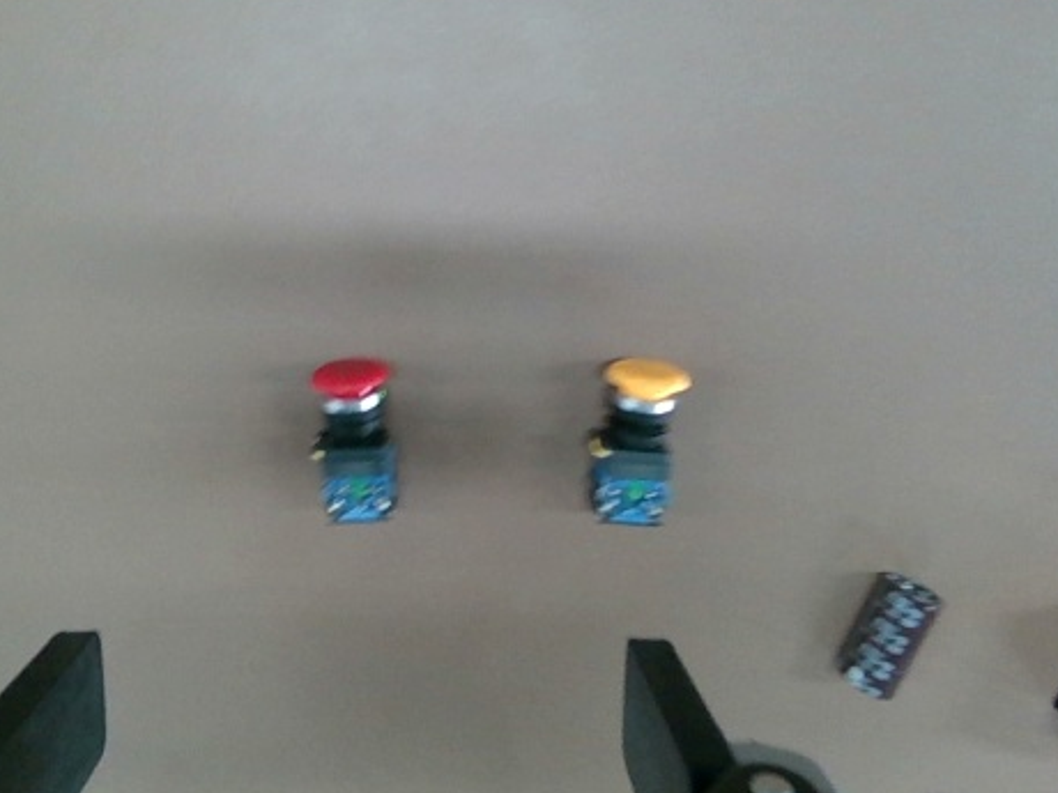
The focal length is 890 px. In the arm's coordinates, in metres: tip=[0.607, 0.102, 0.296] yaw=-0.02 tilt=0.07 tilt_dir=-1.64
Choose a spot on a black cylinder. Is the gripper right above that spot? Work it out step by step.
Black cylinder: at (886, 635)
Spot straight below the gripper: (406, 347)
Gap right in the image ≈ 0.253 m
Gap up in the image ≈ -0.155 m
Image right, in the arm's axes = (cos(yaw), sin(yaw)) = (cos(-0.02), sin(-0.02)) = (1.000, -0.020)
Image up, in the arm's axes = (-sin(yaw), cos(yaw)) = (0.020, 1.000)
Move = gap right × image right + gap up × image up = 0.253 × (1.000, -0.020) + (-0.155) × (0.020, 1.000) = (0.250, -0.160) m
Target = tip + move = (0.607, 0.102) + (0.250, -0.160) = (0.857, -0.058) m
Length of the move = √(0.250² + (-0.160)²) = 0.297 m
Lined up (within 0.02 m)? 0.297 ≥ 0.02, so no
